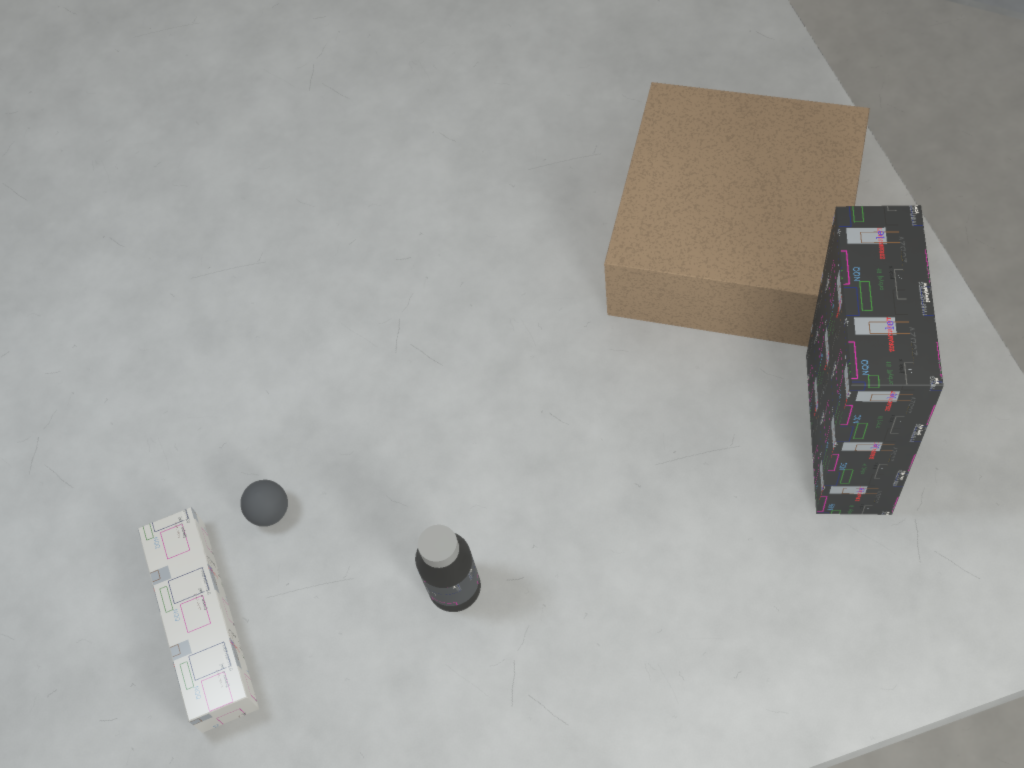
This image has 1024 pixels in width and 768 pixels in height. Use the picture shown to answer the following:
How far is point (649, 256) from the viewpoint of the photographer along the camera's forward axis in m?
1.082

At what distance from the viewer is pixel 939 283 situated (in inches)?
44.78

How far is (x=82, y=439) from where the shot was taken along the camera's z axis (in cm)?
114.7

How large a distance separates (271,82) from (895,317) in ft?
2.459

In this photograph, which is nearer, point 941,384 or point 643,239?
point 941,384

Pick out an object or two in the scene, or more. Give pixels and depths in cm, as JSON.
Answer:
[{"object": "box", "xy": [871, 359], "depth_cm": 86.1}]

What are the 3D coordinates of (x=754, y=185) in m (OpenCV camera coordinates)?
(0.212, -0.174, 1.108)

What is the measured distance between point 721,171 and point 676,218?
65 mm

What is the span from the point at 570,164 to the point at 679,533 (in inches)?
15.87

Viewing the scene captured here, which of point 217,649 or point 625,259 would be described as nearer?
point 217,649

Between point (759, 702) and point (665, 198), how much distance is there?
17.09 inches

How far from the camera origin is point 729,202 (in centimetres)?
110.2

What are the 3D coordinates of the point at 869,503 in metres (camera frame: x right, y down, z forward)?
(0.287, 0.096, 1.016)

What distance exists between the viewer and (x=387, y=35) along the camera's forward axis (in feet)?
4.454

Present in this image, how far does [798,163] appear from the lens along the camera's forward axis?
1.115 metres

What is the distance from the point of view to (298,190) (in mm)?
1264

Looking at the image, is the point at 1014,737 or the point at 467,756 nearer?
the point at 467,756

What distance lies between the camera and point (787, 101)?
115.1 centimetres
